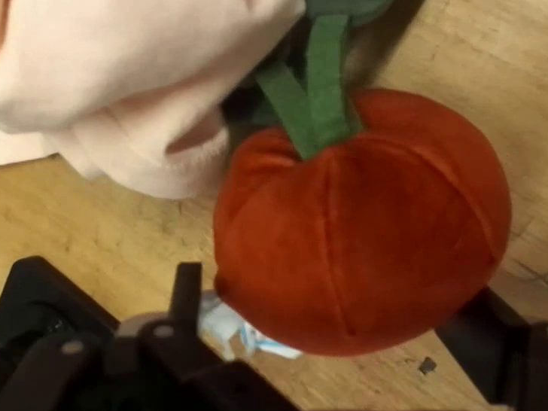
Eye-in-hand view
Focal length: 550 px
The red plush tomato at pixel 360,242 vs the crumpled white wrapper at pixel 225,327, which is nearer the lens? red plush tomato
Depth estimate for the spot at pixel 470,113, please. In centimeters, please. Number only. 18
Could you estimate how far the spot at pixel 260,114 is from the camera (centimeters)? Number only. 19
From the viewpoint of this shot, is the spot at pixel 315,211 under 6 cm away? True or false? false
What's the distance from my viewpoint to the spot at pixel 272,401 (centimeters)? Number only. 9
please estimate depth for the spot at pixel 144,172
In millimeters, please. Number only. 163
